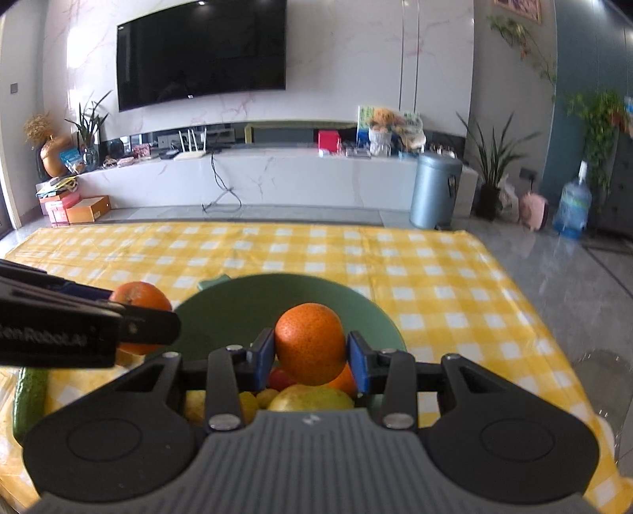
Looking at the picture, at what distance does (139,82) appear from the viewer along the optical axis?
1.471 meters

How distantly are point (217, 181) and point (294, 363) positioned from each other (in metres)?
1.763

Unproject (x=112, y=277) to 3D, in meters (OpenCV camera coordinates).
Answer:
(-0.332, 0.019, 0.412)

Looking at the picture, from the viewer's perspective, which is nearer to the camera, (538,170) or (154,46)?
(154,46)

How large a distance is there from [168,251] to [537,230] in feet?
7.269

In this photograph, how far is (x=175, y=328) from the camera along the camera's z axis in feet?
0.468

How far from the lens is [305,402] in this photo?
191mm

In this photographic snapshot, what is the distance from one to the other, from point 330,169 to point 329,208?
23.4cm

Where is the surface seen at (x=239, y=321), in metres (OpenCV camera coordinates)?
(-0.074, 0.056, 0.289)

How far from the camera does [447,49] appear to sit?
54.50 inches

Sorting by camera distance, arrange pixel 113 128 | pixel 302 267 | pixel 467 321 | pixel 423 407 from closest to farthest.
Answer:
1. pixel 423 407
2. pixel 467 321
3. pixel 302 267
4. pixel 113 128

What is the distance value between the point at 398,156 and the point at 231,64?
1.192 metres

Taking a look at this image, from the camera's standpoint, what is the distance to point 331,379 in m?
0.139

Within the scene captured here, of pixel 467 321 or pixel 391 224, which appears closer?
pixel 467 321

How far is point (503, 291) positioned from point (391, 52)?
5.701ft

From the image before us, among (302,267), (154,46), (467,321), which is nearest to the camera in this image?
(467,321)

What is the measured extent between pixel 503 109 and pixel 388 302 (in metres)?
2.062

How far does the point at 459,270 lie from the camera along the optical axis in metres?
0.446

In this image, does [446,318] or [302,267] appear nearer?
[446,318]

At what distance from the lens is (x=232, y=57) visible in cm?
142.2

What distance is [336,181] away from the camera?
1.683 m

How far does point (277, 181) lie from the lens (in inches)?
66.76

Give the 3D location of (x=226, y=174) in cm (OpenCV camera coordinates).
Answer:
(-51.8, -55.0, 167.7)
